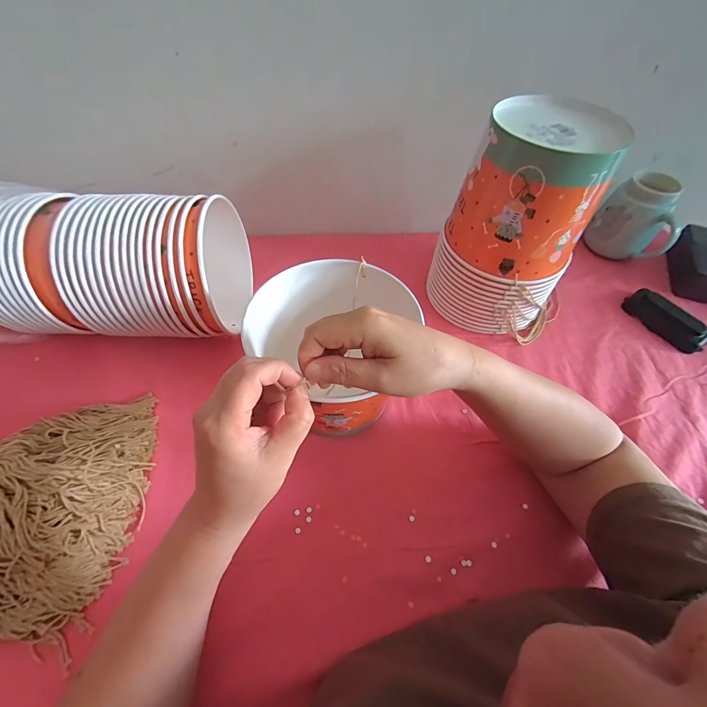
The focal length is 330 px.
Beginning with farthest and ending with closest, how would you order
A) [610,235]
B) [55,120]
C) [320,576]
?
[610,235], [55,120], [320,576]

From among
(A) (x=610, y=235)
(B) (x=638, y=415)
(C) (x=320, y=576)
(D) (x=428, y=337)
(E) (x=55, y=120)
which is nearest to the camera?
(D) (x=428, y=337)

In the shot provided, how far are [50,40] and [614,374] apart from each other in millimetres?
807

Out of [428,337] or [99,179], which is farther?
[99,179]

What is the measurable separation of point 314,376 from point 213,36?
48.3 centimetres

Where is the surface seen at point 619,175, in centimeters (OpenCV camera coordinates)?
(41.2, -27.6, 51.1)

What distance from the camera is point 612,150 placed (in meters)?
0.30

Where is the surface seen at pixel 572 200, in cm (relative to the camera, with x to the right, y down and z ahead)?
(21.0, -14.6, 31.5)

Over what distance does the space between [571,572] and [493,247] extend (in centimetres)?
33.3

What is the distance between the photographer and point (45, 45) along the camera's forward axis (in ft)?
1.28

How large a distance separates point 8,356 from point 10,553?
0.27 meters

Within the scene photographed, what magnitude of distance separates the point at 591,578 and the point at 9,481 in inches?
21.25

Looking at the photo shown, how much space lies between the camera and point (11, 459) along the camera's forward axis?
31.5 cm

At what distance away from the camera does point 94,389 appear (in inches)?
16.25

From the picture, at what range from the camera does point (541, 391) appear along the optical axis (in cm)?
27.3

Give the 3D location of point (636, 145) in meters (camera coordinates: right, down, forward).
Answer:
(0.482, -0.355, 0.561)

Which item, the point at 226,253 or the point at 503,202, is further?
the point at 226,253

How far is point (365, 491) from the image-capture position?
34.6 cm

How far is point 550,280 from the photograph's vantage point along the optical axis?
40.2 cm

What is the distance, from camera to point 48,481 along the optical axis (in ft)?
0.99

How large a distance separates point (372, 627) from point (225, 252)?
0.46 metres

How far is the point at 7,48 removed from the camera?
391 mm

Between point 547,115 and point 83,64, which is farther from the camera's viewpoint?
point 83,64
